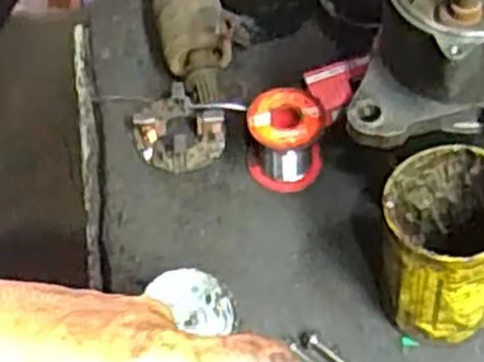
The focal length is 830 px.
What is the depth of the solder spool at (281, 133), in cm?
59.1
